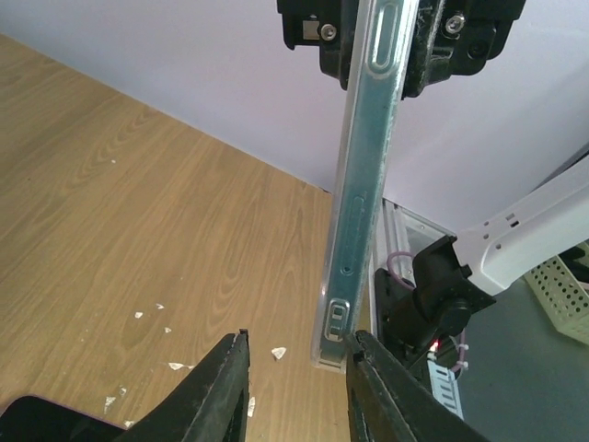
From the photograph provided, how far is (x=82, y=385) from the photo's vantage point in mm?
288

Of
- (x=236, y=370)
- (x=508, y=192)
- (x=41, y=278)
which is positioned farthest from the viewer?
(x=508, y=192)

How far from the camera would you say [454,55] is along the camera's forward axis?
0.491ft

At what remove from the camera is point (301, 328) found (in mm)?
426

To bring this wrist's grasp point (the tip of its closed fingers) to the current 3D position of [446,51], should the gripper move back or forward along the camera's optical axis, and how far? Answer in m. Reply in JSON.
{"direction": "forward", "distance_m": 0.043}

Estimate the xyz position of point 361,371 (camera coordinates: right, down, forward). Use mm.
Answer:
(15, 32, 78)

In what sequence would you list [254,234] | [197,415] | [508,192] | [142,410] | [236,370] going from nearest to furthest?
[197,415], [236,370], [142,410], [254,234], [508,192]

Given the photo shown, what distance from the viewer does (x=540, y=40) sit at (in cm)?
51.4

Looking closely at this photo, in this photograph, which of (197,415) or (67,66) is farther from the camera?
(67,66)

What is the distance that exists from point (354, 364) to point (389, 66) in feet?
0.210

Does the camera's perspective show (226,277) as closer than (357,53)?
No

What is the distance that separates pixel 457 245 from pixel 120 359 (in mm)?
360

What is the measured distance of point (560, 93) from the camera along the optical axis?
1.822 ft

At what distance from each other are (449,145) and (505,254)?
1.090 ft

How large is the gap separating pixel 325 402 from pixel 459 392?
209 mm

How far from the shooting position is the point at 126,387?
0.991ft

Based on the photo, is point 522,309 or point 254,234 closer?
point 254,234

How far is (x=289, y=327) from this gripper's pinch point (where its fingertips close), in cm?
33.4

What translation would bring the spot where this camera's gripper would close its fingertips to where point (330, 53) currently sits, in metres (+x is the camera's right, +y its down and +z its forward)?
(0.015, -0.104, 0.052)

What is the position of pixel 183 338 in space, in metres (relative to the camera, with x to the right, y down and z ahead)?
(-0.107, 0.111, 0.353)

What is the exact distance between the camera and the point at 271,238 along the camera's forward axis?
506 mm

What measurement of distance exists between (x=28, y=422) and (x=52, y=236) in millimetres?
178

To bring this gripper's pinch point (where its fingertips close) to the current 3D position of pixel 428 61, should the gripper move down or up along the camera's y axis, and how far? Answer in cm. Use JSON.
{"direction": "up", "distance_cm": 7.7}

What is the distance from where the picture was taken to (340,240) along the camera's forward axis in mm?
83

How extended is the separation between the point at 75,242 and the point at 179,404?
37.0cm

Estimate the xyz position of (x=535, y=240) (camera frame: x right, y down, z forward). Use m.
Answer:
(0.229, 0.015, 0.339)

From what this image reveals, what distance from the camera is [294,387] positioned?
0.371 m
